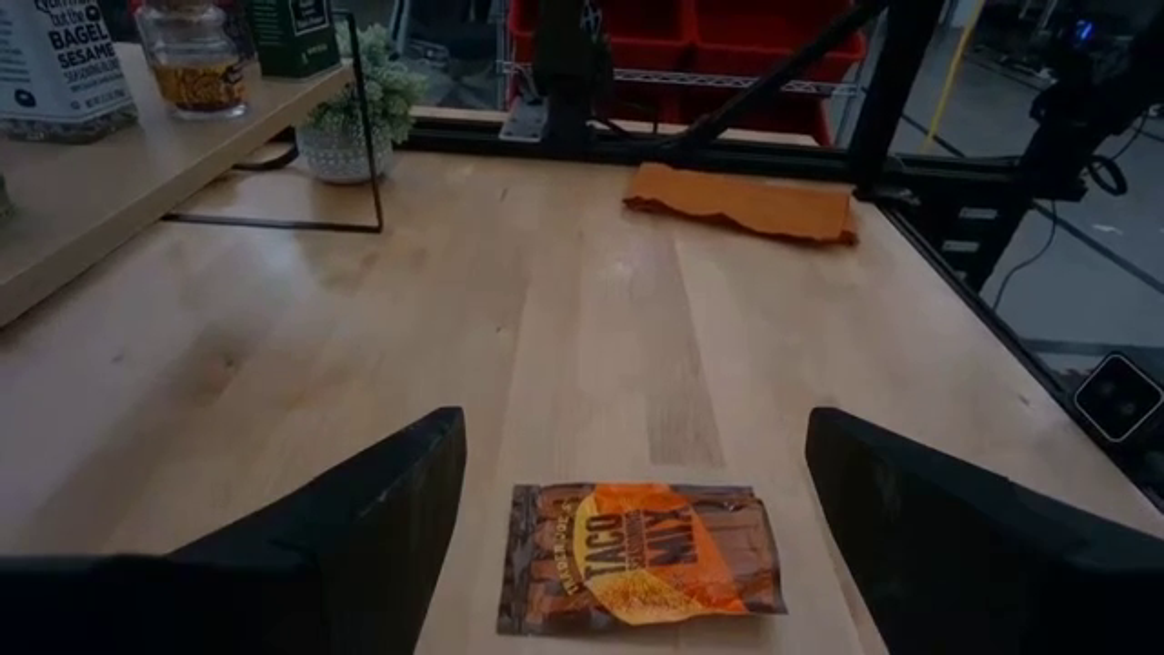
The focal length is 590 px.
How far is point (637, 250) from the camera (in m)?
0.542
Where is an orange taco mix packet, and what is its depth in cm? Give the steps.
Location: (628, 554)
Opposite edges: (506, 558), (775, 558)
Apparent span = 775 - 506 = 269 px
Real span ≈ 12.3 cm
Depth = focal length * real span / apparent span = 590 * 12.3 / 269 = 27.0 cm
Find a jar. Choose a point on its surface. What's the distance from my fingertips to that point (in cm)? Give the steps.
Where the fingertips would meet: pixel (640, 436), depth ≈ 11.0 cm
Jar: pixel (191, 51), depth ≈ 29.9 cm
Ahead = object depth - fingertip depth = 29.9 - 11.0 = 18.9 cm
Right of the fingertips ≈ -21.3 cm
Down from the fingertips ≈ -16.4 cm
Distance = sqrt(ahead^2 + right^2 + down^2) = sqrt(18.9^2 + (-21.3)^2 + (-16.4)^2) = 32.9 cm
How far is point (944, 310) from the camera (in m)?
0.494
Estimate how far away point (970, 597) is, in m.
0.069
